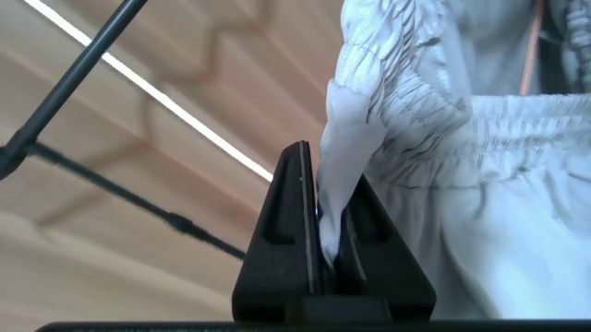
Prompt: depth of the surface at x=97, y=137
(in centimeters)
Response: 67.7 centimeters

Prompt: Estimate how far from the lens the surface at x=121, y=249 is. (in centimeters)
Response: 83.2 centimeters

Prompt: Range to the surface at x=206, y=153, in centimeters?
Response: 78.9 centimeters

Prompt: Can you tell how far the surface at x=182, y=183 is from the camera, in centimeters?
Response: 82.7 centimeters

